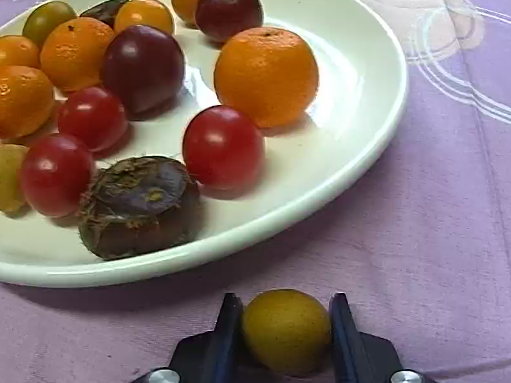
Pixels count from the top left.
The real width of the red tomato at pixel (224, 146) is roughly 0.028 m.
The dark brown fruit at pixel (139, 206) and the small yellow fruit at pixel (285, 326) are 0.054 m apart.
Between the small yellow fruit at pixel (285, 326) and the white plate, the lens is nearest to the small yellow fruit.
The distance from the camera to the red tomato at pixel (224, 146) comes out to 0.130 m.
